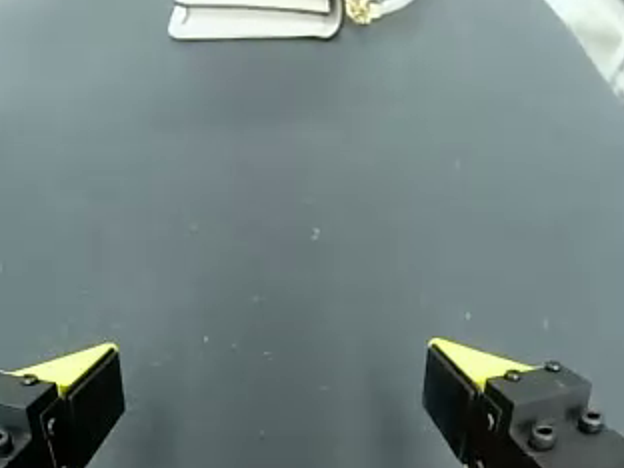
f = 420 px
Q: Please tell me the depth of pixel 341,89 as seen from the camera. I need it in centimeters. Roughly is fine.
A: 28
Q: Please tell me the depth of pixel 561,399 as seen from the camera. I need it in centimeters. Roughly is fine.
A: 7
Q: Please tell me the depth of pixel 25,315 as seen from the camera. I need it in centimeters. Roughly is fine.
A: 18
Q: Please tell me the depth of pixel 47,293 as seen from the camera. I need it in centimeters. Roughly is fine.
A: 19
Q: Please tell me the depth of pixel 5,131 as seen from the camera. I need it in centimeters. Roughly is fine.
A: 24
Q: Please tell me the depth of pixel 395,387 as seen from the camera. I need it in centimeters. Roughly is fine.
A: 19
